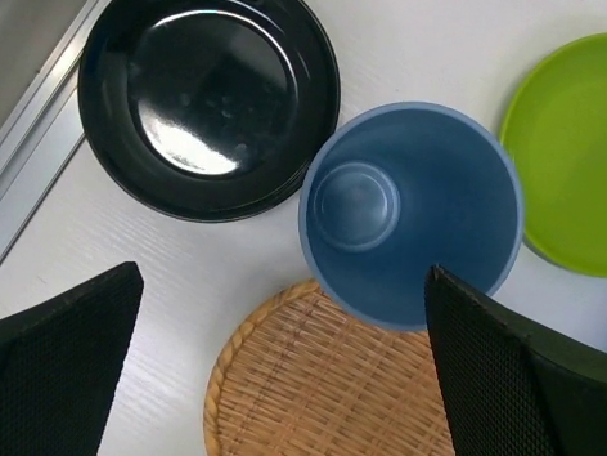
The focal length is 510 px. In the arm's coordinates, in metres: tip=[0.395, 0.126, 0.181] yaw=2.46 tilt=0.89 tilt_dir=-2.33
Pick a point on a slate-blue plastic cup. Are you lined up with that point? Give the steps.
Slate-blue plastic cup: pixel (412, 191)
Spot straight below the gripper: (266, 243)
Error right in the picture ≈ 0.084 m
Error up in the picture ≈ 0.032 m
Picture right, in the arm's axes = (cos(yaw), sin(yaw)) = (cos(2.46), sin(2.46)) = (-0.777, 0.630)
Picture up, in the arm's axes = (-sin(yaw), cos(yaw)) = (-0.630, -0.777)
Move = error right × picture right + error up × picture up = 0.084 × (-0.777, 0.630) + 0.032 × (-0.630, -0.777) = (-0.085, 0.028) m
Target = tip + move = (0.395, 0.126) + (-0.085, 0.028) = (0.310, 0.154) m
Length of the move = √((-0.085)² + 0.028²) = 0.089 m
Lined up (within 0.02 m)? 0.089 ≥ 0.02, so no
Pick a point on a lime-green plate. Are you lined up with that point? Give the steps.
Lime-green plate: pixel (606, 133)
Spot straight below the gripper: (266, 243)
Error right in the picture ≈ 0.213 m
Error up in the picture ≈ 0.070 m
Picture right, in the arm's axes = (cos(yaw), sin(yaw)) = (cos(2.46), sin(2.46)) = (-0.777, 0.630)
Picture up, in the arm's axes = (-sin(yaw), cos(yaw)) = (-0.630, -0.777)
Move = error right × picture right + error up × picture up = 0.213 × (-0.777, 0.630) + 0.070 × (-0.630, -0.777) = (-0.210, 0.080) m
Target = tip + move = (0.395, 0.126) + (-0.210, 0.080) = (0.185, 0.206) m
Length of the move = √((-0.210)² + 0.080²) = 0.225 m
Lined up (within 0.02 m)? 0.225 ≥ 0.02, so no
